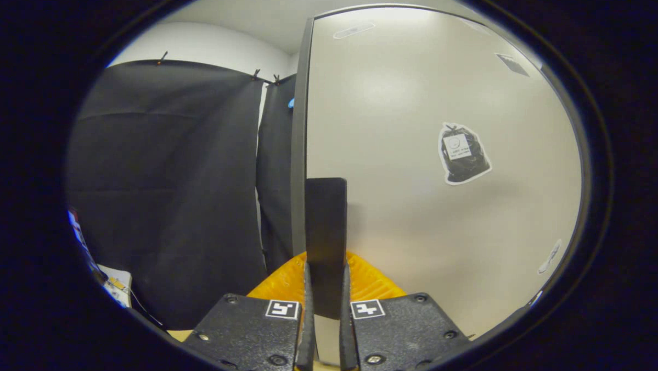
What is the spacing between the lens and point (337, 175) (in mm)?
148

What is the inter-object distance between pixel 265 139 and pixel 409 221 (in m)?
0.958

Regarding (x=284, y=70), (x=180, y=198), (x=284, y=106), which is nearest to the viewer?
(x=180, y=198)

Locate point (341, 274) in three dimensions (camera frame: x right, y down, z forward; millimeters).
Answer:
(9, 71, 109)

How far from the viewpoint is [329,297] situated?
0.365 feet

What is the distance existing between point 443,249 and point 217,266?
33.46 inches

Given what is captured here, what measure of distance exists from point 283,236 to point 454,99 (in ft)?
2.982

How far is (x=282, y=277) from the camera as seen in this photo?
0.097 m

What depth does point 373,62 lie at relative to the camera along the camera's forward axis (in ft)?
0.433

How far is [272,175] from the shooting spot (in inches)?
34.86

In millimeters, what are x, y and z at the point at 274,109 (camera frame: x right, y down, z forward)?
(-312, -502, 898)

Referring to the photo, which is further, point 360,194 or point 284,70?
point 284,70

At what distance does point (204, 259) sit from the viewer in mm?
577

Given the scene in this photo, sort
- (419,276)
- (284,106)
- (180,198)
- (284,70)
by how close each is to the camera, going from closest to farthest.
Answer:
(419,276)
(180,198)
(284,106)
(284,70)

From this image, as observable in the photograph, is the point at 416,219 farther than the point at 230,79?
No

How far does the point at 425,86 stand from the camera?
112 mm

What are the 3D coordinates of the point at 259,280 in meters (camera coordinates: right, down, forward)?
(-0.416, 0.647, 0.859)

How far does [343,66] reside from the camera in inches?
5.73

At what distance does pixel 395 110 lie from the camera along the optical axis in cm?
12.6

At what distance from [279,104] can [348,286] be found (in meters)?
1.038

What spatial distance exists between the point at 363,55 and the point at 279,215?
2.787 feet

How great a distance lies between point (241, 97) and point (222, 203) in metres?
0.685

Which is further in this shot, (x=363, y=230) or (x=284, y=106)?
(x=284, y=106)
